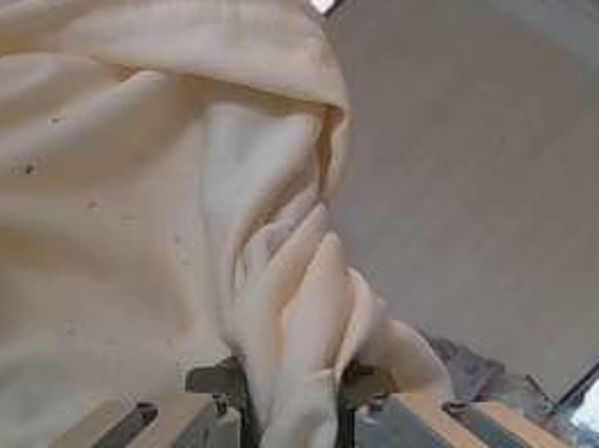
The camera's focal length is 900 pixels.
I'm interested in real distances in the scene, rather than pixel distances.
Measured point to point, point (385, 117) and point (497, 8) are 2.6 ft apart.
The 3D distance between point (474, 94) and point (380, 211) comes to 2.4 ft.
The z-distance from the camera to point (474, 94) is 14.4 ft.
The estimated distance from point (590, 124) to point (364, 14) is 4.7 ft.
